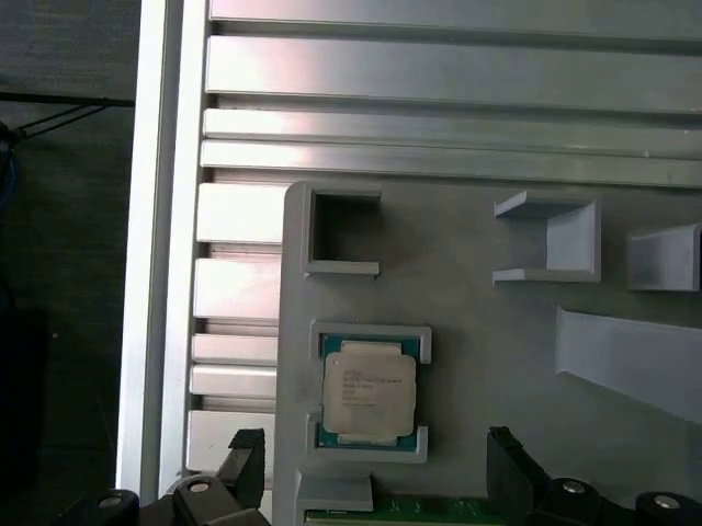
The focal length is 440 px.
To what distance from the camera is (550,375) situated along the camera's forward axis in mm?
219

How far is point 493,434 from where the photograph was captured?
141 mm

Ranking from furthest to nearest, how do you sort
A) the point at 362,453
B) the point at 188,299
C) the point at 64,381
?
the point at 64,381
the point at 188,299
the point at 362,453

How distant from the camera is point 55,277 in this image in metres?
1.068

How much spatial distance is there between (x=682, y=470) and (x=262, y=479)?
0.216m

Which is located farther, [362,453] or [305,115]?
[305,115]

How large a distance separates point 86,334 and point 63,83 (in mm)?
645

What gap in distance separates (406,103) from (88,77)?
1190 mm

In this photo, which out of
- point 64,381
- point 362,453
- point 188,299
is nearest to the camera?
point 362,453

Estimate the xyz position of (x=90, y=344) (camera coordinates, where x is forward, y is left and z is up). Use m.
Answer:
(1.059, 0.634, -0.189)

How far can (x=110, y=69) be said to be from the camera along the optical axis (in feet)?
3.625

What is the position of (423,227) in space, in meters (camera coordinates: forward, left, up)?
(0.222, -0.038, 0.020)

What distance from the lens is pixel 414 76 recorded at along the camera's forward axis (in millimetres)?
230

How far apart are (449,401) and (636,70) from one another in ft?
0.662

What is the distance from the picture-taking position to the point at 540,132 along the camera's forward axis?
0.755 feet

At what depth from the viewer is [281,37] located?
0.765 ft

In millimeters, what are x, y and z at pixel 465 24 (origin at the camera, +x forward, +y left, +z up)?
(231, -63, 130)

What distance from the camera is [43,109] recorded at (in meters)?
1.012

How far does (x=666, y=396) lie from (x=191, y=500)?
0.490 ft

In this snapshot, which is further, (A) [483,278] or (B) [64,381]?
(B) [64,381]

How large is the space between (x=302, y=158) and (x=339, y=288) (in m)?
0.072

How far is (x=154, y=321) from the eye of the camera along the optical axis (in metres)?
0.229

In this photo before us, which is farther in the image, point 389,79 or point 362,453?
point 389,79
